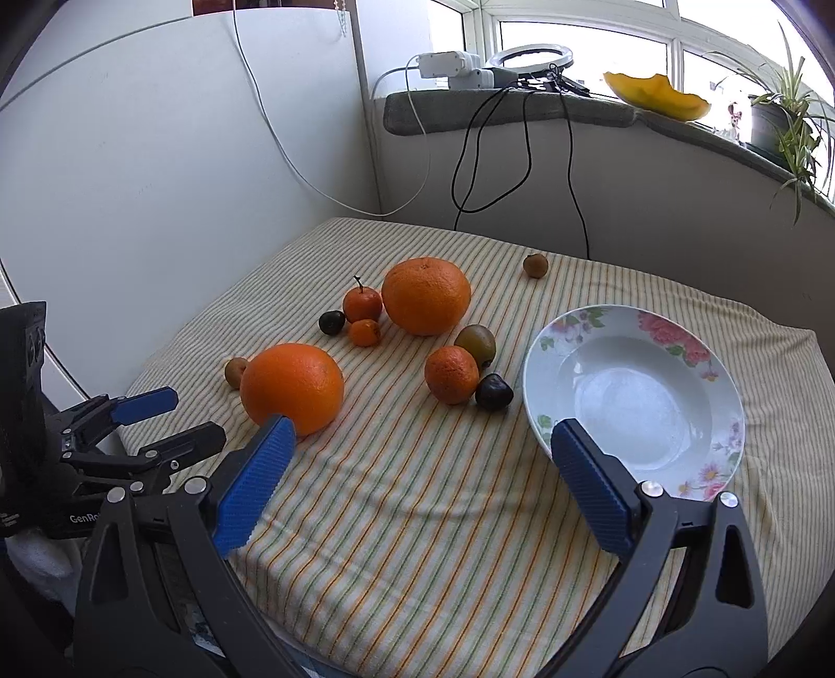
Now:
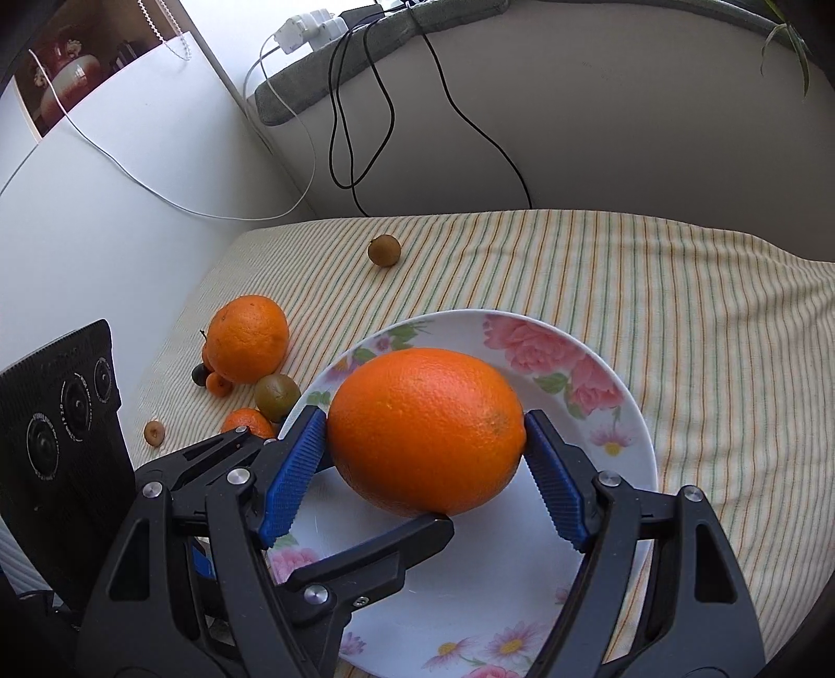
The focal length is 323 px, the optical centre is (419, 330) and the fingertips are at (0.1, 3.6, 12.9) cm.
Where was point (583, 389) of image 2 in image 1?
[691, 353]
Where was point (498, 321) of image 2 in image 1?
[646, 315]
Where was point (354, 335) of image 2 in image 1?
[524, 316]
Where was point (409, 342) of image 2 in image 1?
[599, 319]
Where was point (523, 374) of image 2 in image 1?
[660, 345]
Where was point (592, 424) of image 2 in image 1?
[699, 369]
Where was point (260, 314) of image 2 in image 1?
[455, 275]
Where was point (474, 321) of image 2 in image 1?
[633, 313]
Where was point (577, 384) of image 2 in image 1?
[688, 350]
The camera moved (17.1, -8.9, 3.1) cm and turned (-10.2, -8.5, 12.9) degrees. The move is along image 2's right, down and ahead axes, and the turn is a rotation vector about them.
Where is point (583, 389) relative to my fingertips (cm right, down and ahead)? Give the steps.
In image 1: (691, 353)
Lens distortion: too large to triangulate
Estimated depth ~ 12.1 cm
Right of the camera ~ 6.9 cm
Down from the camera ~ 2.5 cm
Offset = (right, down, depth) - fingertips = (6.9, 2.5, 12.1) - (0.1, 3.6, 12.9) = (6.8, -1.1, -0.8) cm
Between the fingers? no
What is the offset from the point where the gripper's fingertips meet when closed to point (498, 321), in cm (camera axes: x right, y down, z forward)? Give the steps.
In image 1: (646, 315)
Lens distortion: too large to triangulate
Estimated depth ~ 15.1 cm
Right of the camera = (x - centre x) * depth / focal length = (498 - 419) * 15.1 / 323 = 3.7 cm
Down from the camera = (y - centre y) * depth / focal length = (321 - 330) * 15.1 / 323 = -0.4 cm
Offset = (right, down, depth) - fingertips = (3.7, -0.4, 15.1) - (0.1, 3.6, 12.9) = (3.6, -4.0, 2.2) cm
Between the fingers? no
